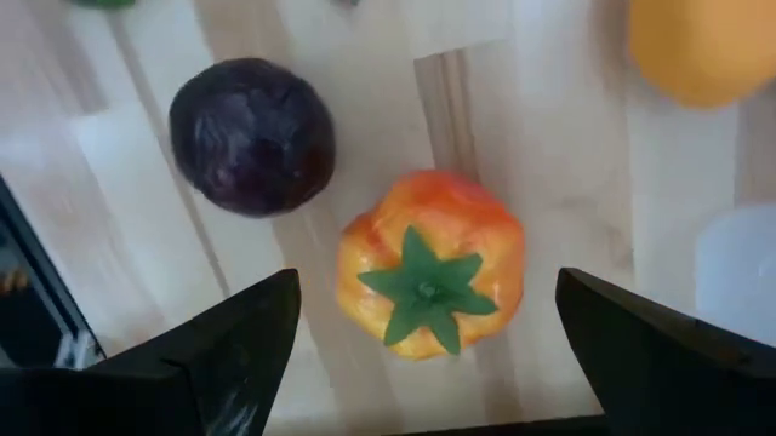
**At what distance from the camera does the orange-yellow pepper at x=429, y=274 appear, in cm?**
About 14.0 centimetres

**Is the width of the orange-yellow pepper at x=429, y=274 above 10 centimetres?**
No

